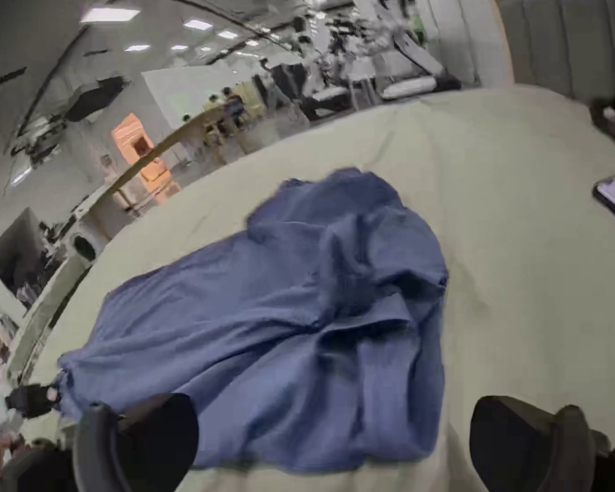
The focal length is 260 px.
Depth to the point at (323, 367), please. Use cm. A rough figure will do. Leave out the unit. 15
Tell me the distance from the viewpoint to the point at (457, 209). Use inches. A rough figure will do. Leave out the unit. 9
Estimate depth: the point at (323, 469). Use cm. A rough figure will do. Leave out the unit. 11
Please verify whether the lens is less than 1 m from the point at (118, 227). no
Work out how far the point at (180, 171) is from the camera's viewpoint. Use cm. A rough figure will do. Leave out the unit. 633
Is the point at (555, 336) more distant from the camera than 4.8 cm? yes
